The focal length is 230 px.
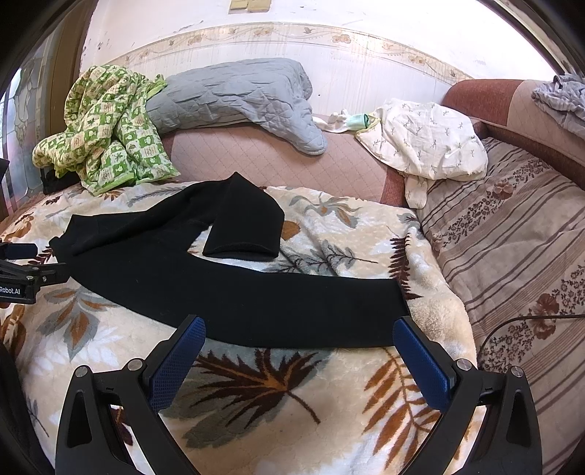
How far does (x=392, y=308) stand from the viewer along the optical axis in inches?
8.77

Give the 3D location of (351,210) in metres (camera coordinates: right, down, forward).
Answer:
(0.118, -0.090, 0.480)

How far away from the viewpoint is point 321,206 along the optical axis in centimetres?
47.6

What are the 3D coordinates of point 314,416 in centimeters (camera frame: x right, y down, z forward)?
(1.4, 14.0, 15.3)

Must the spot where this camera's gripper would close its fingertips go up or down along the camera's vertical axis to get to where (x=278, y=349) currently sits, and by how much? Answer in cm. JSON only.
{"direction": "down", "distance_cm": 6.0}

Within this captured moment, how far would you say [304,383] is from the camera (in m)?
0.180

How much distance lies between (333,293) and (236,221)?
18.5 centimetres

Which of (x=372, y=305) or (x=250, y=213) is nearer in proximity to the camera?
(x=372, y=305)

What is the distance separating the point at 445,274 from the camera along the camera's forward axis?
0.337 meters

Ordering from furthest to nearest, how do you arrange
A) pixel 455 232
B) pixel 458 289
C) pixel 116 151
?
pixel 116 151, pixel 455 232, pixel 458 289

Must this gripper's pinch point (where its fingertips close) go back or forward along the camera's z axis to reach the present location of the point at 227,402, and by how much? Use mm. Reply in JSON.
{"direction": "forward", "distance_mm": 23}

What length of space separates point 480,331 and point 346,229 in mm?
292

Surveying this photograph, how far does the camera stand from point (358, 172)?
1.795 feet

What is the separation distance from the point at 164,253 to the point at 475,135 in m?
0.707

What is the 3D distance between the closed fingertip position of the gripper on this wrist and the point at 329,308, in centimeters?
11.3

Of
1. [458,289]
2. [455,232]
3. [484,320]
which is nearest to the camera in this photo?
[484,320]

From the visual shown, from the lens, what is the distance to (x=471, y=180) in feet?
1.245

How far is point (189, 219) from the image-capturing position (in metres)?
0.349

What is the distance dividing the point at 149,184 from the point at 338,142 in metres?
0.511

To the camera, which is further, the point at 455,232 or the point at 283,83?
the point at 283,83

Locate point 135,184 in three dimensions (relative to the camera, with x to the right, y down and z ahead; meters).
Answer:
(-0.440, -0.181, 0.471)

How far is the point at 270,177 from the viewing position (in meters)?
0.563

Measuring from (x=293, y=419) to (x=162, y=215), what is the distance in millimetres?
342

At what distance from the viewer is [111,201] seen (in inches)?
15.22

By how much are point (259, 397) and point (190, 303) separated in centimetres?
12.6

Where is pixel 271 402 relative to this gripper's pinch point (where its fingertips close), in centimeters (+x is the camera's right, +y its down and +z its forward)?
(-2.4, 9.3, 3.2)

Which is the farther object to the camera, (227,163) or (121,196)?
(227,163)
